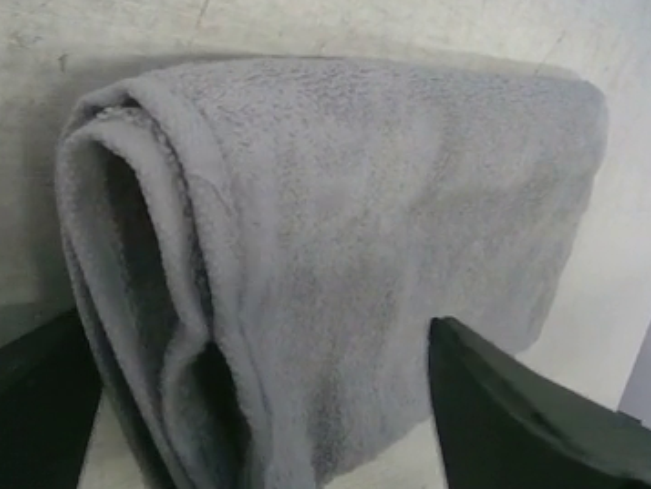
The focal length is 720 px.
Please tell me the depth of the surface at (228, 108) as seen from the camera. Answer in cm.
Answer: 12.5 centimeters.
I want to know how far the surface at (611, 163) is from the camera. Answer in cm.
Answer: The surface at (611, 163) sits about 39.0 centimeters away.
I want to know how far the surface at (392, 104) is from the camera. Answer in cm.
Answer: Roughly 17.2 centimeters.
